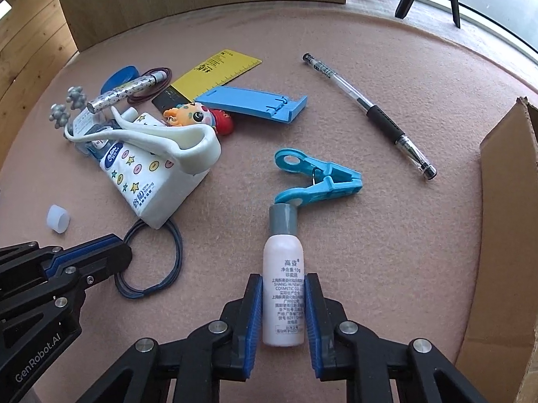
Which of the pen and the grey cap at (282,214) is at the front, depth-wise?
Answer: The grey cap
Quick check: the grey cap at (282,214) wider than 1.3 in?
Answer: No
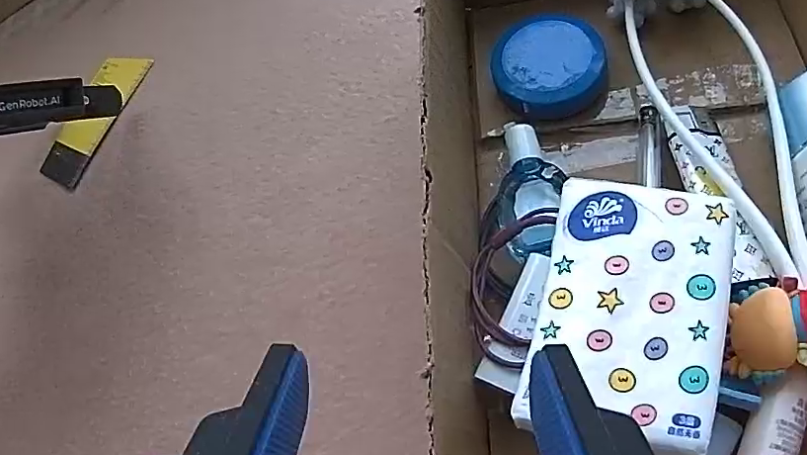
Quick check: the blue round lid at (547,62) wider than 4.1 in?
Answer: No
